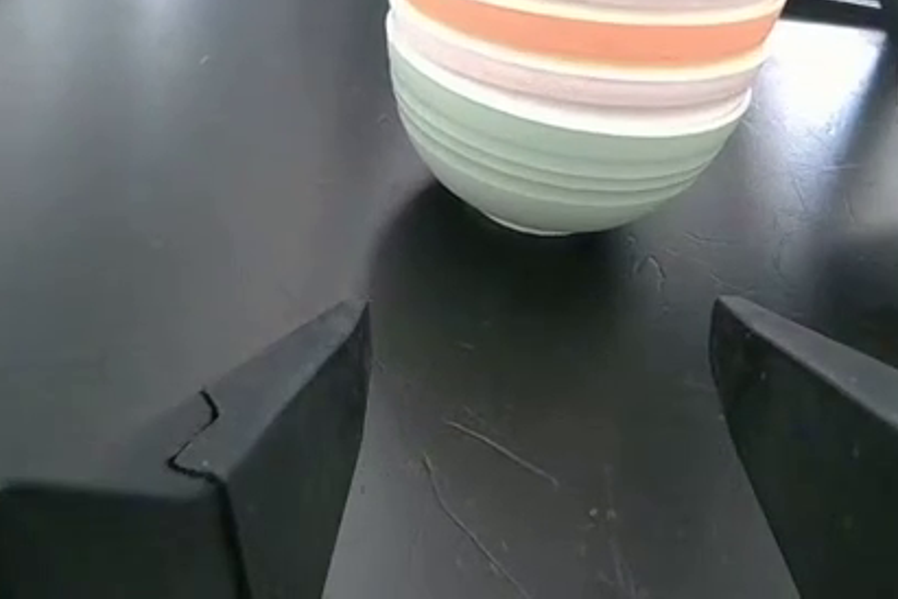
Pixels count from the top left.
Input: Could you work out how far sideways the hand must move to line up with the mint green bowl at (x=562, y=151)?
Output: 1.7 centimeters to the right
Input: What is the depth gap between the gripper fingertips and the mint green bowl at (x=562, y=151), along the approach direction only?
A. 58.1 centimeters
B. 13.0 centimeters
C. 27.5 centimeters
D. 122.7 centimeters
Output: B.
